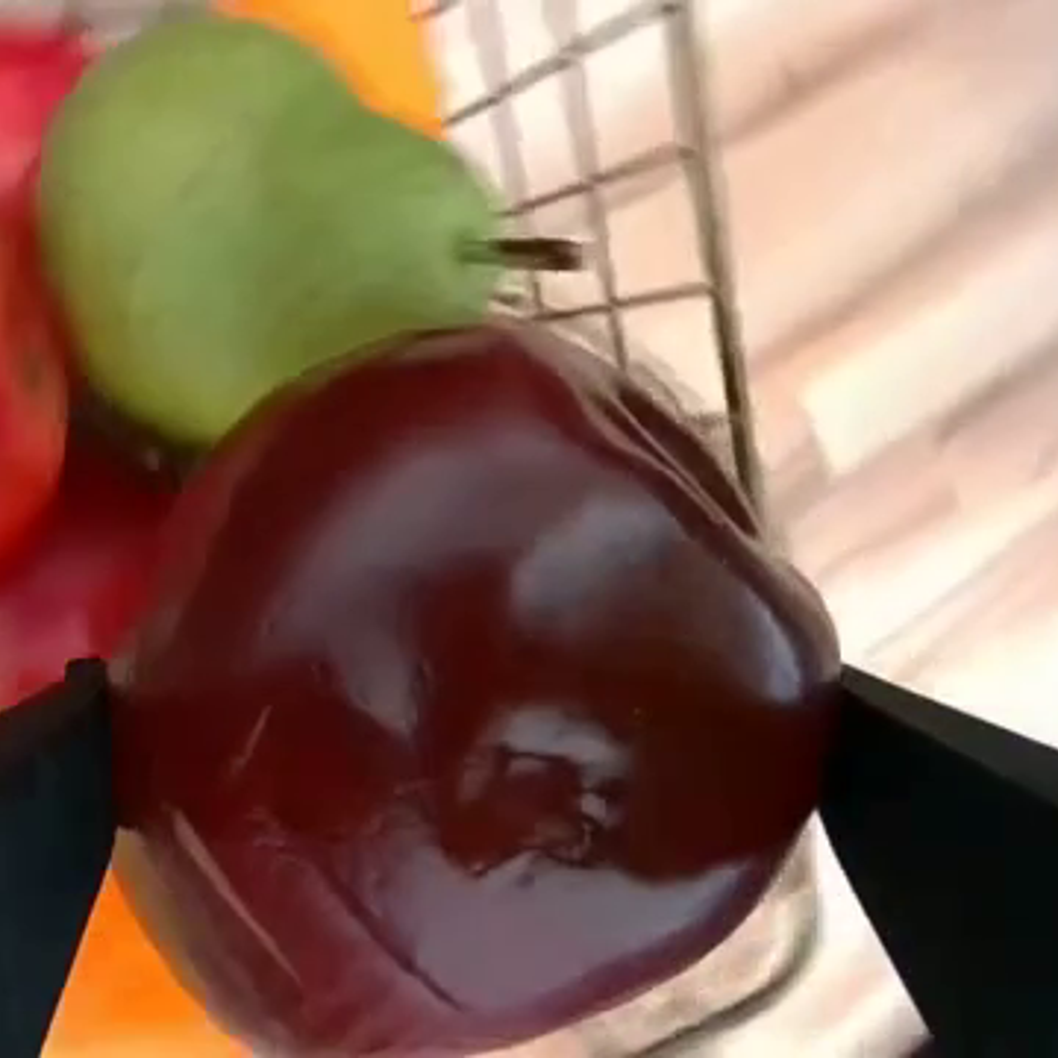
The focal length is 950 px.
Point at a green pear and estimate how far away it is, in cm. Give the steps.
Pixel: (236, 218)
Edge pixels: (62, 293), (410, 128)
Apparent size = √((410 − 62)² + (293 − 128)²) = 385 px
Physical size ≈ 7.1 cm
Distance = focal length × physical size / apparent size = 950 × 7.1 / 385 = 17.5 cm
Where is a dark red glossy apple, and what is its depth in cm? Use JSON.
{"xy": [465, 721], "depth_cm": 8.0}
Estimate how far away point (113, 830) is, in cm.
9.8
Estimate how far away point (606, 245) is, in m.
0.336
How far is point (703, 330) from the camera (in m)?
0.351
